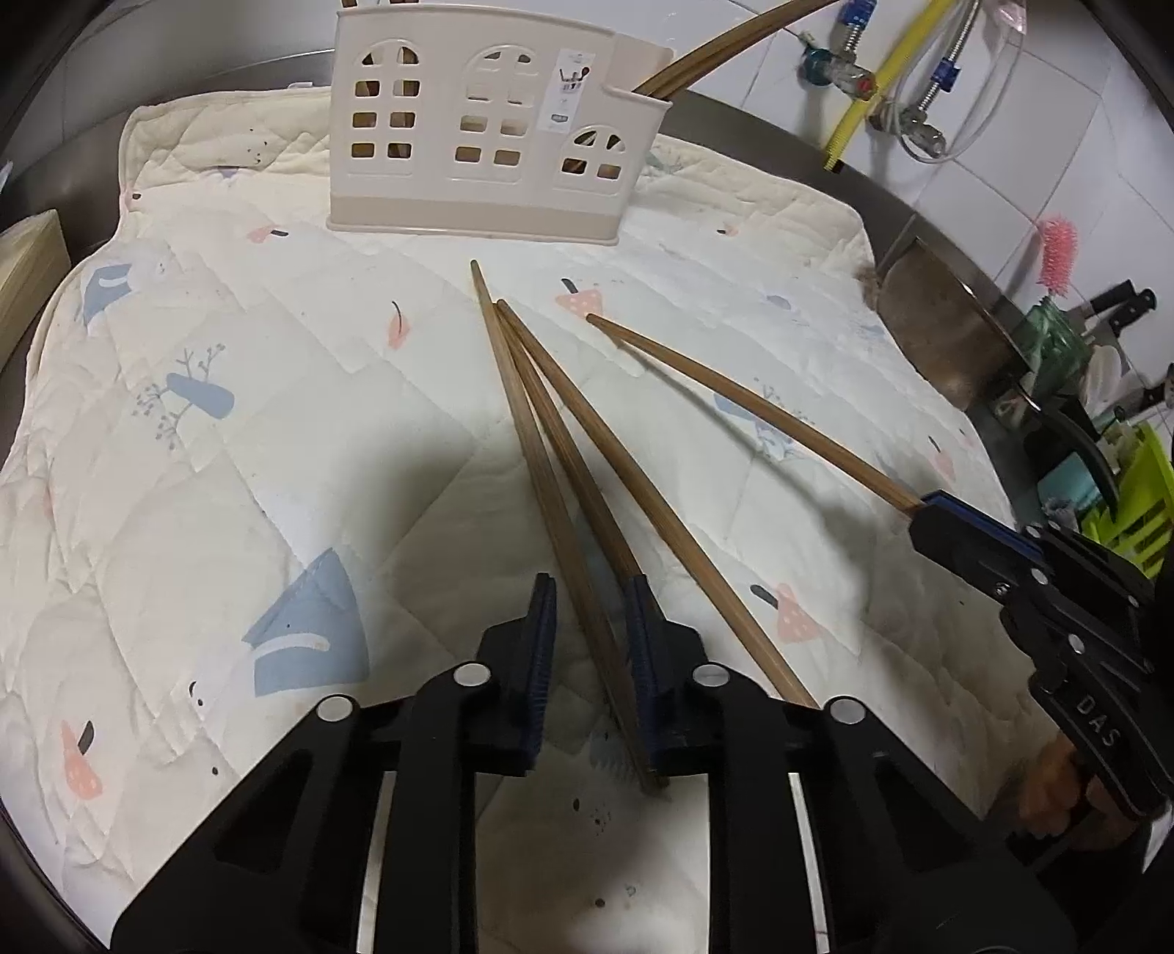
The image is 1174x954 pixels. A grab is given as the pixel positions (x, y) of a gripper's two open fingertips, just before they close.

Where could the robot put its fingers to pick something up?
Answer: [[709, 435], [746, 414]]

